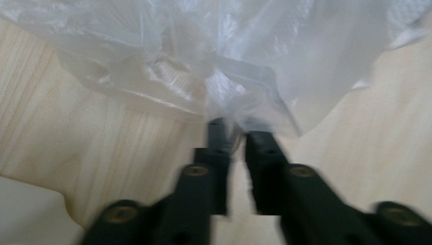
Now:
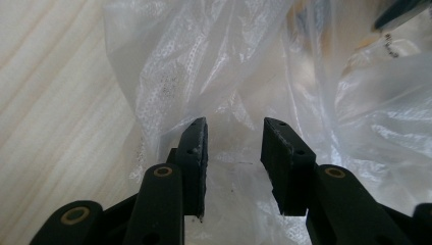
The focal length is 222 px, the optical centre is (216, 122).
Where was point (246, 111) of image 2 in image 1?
out of view
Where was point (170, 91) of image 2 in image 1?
out of view
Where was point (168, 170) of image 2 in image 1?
on the gripper
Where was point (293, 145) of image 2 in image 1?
on the gripper
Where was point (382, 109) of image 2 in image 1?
out of view
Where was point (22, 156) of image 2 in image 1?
out of view
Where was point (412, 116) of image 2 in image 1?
out of view
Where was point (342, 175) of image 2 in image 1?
on the gripper
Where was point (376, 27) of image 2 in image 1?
out of view
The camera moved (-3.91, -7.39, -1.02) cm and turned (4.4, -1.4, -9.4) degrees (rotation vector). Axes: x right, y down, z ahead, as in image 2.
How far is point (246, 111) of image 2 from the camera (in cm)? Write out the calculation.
Same point in image 1: out of view, so can't triangulate
Depth by eye ≈ 12.0 cm
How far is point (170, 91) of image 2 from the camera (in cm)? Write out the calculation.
Same point in image 1: out of view, so can't triangulate
Depth by eye ≈ 11.3 cm
